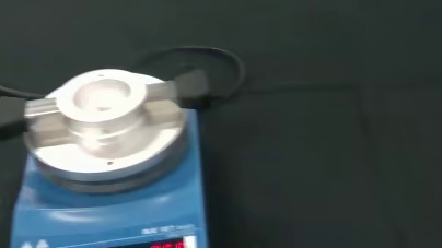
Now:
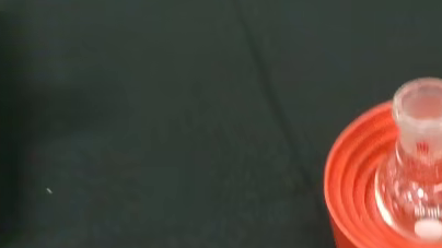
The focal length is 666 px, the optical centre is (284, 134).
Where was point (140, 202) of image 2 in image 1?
out of view
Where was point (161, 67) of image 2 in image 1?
[328, 221]
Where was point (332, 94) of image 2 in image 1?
out of view
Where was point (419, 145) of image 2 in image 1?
out of view
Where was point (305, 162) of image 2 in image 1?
out of view
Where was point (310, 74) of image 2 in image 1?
out of view
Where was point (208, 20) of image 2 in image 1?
[361, 193]
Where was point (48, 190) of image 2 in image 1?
out of view
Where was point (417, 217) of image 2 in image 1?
out of view
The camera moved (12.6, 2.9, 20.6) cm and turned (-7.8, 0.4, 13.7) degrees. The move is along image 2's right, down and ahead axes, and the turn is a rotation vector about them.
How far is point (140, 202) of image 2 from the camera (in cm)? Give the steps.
In image 1: out of view, so can't triangulate
Depth ~ 36.8 cm
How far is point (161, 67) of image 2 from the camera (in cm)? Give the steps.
In image 1: (328, 221)
Lens distortion: small
Without the rotation = (328, 221) rotated by (7.8, -0.4, -13.7) degrees = (332, 118)
Shift in x = 332 - 161 = 171 px
Pixels from centre = 332 - 284 = 48 px
Depth = (focal length * move right - pixels from centre * move ahead) / shift = (666 * 12.6 - 48 * 20.6) / 171 = (8391.6 - 988.8) / 171 = 7402.8 / 171 = 43.3 cm
